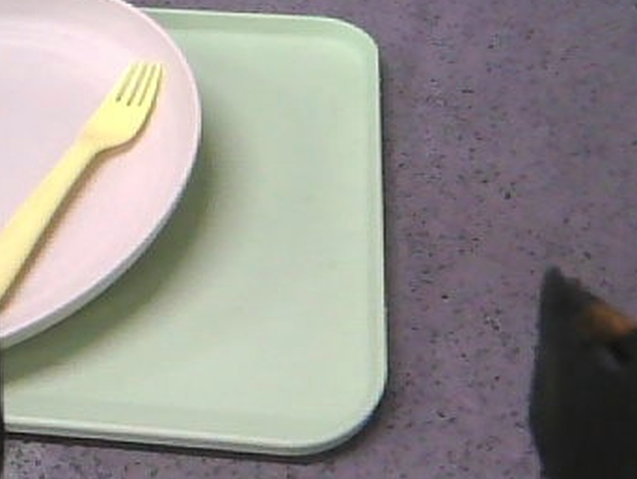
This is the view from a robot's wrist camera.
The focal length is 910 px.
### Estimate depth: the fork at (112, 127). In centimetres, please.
43.7

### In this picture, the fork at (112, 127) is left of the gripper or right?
left

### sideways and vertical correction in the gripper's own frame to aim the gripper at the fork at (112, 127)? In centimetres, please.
left 6.7, then down 8.8

